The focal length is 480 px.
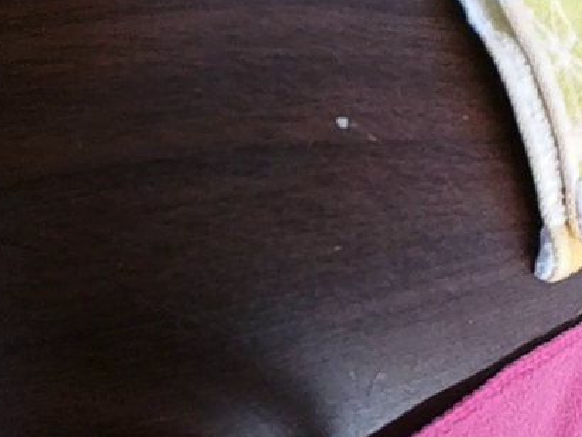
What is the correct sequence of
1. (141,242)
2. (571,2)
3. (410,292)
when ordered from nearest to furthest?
(141,242), (410,292), (571,2)

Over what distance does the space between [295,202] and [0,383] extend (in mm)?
68

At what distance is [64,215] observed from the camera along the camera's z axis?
7.9 cm

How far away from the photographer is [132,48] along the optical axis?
8.5 centimetres

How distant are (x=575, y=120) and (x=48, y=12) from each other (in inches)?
5.32

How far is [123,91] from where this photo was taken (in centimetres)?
8.4

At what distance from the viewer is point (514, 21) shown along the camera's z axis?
4.38 inches

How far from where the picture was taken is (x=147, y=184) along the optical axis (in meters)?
0.086

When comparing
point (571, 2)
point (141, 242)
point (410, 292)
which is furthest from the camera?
point (571, 2)

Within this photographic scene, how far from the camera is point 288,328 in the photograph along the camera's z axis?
0.096m

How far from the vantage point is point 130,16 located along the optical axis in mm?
85

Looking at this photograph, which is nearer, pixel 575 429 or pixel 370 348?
pixel 370 348

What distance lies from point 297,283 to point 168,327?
0.091ft

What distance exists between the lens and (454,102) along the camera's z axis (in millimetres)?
116

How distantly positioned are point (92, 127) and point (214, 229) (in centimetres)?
3.0

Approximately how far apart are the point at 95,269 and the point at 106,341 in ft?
0.044

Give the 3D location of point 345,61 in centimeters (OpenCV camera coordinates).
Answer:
(1.2, -3.6, 10.3)

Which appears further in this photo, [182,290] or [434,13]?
[434,13]

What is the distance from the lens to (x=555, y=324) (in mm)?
131

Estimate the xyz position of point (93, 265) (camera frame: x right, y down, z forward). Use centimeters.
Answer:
(-3.6, 0.8, 8.1)

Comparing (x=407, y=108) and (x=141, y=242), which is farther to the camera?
(x=407, y=108)

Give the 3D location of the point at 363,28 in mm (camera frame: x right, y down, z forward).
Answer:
(16, -45, 106)

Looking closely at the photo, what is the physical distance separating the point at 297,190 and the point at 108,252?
0.130ft
